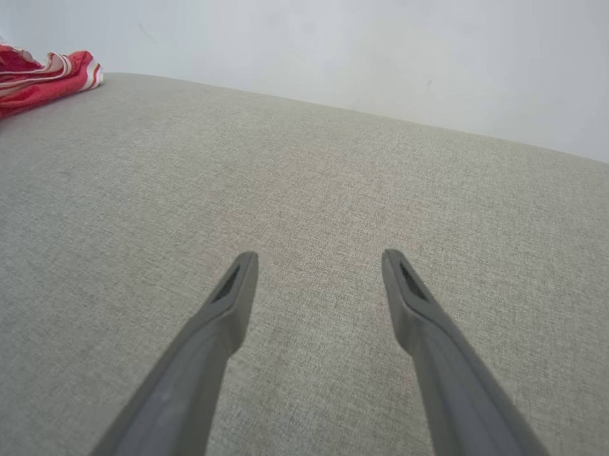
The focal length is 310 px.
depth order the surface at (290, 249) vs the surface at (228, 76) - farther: the surface at (228, 76)
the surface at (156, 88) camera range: 42.4cm
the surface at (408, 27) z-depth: 46.8cm
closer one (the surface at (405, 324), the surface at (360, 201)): the surface at (405, 324)
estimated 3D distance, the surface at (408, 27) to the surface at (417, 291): 51.0cm
